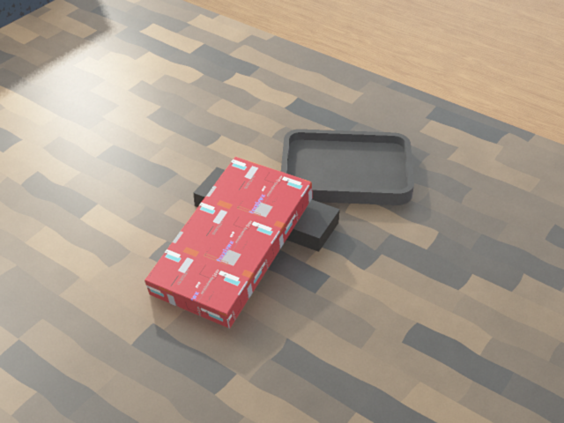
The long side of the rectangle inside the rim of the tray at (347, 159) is 11 centimeters.
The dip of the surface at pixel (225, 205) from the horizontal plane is 9°.
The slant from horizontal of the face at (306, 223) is 0°.
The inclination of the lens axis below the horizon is 43°.
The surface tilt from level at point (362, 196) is 89°.
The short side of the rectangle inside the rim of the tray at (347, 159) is 8 centimeters.
